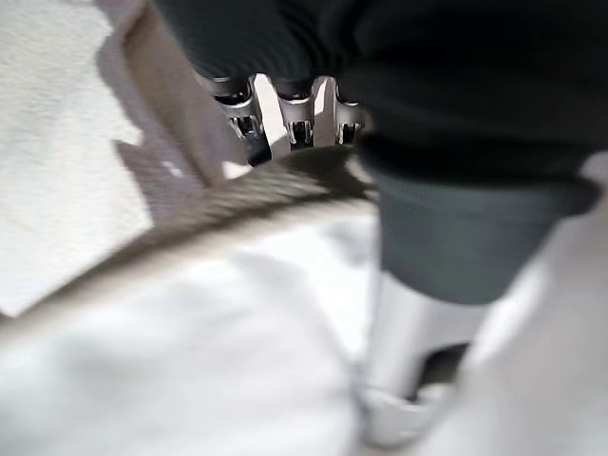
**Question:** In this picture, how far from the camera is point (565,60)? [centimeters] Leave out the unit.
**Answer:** 5.0

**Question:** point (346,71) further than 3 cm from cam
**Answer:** yep

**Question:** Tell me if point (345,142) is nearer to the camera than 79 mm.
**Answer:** nope

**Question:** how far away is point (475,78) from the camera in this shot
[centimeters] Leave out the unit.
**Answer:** 5.3

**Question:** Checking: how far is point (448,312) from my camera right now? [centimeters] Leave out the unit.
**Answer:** 9.4

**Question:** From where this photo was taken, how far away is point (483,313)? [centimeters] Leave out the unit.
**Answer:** 8.9

